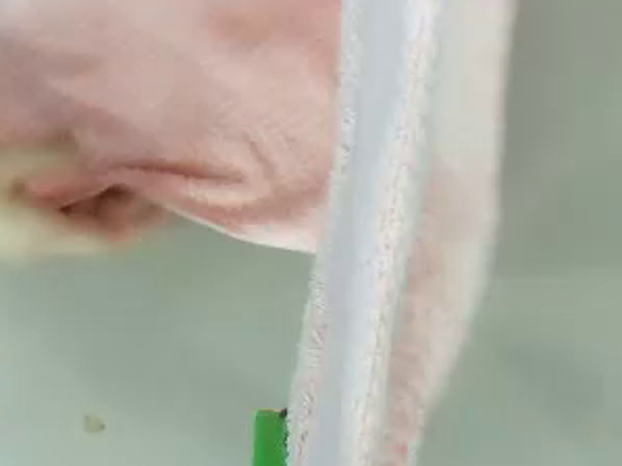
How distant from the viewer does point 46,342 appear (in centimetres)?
57.8

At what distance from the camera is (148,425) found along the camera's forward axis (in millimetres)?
577

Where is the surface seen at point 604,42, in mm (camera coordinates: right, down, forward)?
(188, -123, 449)

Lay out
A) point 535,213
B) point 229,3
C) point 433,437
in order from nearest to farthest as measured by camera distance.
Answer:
point 229,3 → point 535,213 → point 433,437

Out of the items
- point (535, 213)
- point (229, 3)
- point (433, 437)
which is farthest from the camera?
point (433, 437)

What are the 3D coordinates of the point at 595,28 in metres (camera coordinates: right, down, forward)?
(0.182, -0.132, 0.448)

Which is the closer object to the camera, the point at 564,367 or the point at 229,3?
the point at 229,3

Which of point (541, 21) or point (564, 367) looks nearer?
point (541, 21)

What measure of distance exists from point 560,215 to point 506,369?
0.115 m

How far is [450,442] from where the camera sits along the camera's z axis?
53.2 centimetres

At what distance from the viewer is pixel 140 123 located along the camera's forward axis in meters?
0.484

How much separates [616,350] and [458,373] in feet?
0.372

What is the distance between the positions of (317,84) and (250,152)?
64mm

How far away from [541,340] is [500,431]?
76 millimetres

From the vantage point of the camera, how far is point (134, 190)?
0.504 m

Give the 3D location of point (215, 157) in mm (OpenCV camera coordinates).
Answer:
(-62, -49, 487)

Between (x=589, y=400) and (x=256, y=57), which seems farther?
(x=589, y=400)

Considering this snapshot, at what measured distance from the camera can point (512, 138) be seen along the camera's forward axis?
18.72 inches

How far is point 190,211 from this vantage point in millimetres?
497

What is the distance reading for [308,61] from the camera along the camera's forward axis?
45.0cm

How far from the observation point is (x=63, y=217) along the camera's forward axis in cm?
46.2

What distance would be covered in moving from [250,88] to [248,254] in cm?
12.4

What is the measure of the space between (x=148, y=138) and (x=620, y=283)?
13.04 inches
